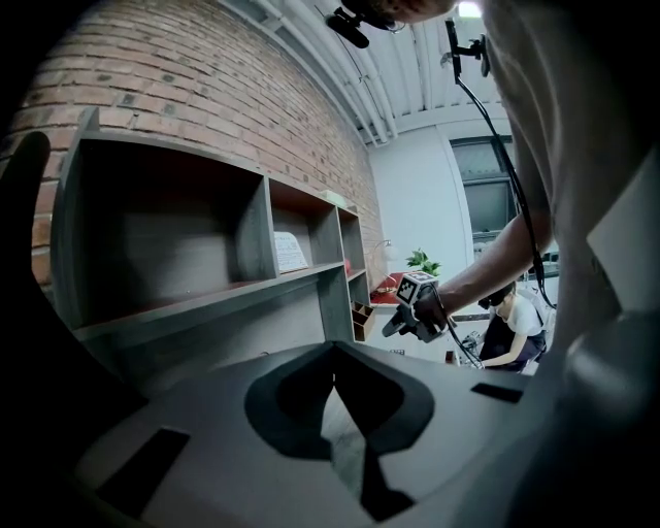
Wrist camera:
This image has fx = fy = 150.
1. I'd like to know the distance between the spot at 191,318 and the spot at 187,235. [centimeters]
16.3 centimeters
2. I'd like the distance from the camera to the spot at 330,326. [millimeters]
621 millimeters
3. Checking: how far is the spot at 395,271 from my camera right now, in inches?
80.7 inches
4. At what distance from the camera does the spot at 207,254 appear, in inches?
11.2 inches
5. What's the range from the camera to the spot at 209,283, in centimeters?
28.5 centimeters
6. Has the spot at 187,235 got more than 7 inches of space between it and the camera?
Yes
